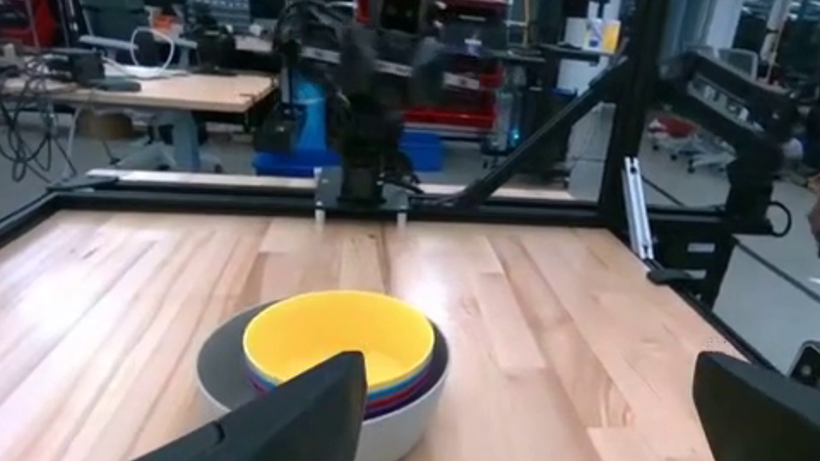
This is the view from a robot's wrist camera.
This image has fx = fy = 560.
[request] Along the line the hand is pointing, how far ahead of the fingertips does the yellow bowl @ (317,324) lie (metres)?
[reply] Around 0.265 metres
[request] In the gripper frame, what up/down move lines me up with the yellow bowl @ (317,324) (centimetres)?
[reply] 10.7 centimetres down
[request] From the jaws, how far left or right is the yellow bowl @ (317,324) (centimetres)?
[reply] 13.0 centimetres left
